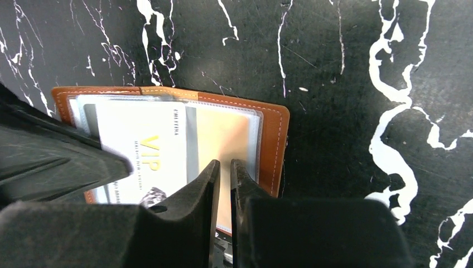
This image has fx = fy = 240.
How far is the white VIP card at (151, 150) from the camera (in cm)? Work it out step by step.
True size ~ 5.0 cm
Opposite edges: (112, 152), (186, 150)
Size in pixels = sqrt((186 - 112)**2 + (152 - 150)**2) = 74 px
Distance = focal length * true size / size in pixels = 240 * 5.0 / 74 = 16.2 cm
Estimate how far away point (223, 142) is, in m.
0.153
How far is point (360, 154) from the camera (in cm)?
12.1
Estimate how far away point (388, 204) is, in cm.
12.4
